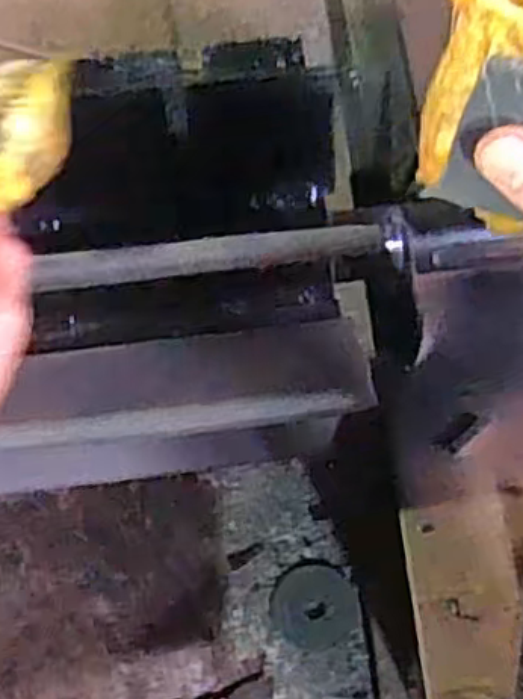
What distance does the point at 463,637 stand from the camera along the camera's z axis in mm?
441

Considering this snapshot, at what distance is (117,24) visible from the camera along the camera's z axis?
2.870 ft

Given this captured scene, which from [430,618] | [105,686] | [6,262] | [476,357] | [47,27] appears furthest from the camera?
[47,27]

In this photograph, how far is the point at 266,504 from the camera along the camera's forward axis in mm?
683

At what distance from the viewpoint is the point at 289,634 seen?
637 mm

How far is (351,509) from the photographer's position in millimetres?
667

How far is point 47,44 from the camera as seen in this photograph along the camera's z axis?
2.841 feet

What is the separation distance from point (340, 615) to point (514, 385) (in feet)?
0.784

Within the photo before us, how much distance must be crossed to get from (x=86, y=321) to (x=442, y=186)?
0.848 feet

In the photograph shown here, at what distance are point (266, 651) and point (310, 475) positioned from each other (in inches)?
5.14

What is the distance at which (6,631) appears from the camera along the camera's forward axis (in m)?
0.643

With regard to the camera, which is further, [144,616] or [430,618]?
[144,616]

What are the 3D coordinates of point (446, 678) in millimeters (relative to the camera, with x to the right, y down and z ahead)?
(88, 156, 434)

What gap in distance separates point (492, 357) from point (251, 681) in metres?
0.288

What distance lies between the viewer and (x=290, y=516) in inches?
26.69

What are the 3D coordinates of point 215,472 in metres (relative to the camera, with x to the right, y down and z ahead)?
(-0.034, 0.093, 0.690)

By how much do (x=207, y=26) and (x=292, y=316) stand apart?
0.477 m

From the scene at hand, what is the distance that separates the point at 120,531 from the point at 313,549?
141 millimetres

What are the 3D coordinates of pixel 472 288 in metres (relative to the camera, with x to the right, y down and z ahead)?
(0.113, -0.033, 0.495)

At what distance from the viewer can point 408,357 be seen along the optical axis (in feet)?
1.625

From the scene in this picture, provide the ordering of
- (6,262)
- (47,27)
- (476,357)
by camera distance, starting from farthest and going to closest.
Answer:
(47,27)
(476,357)
(6,262)

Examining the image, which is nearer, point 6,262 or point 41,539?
point 6,262
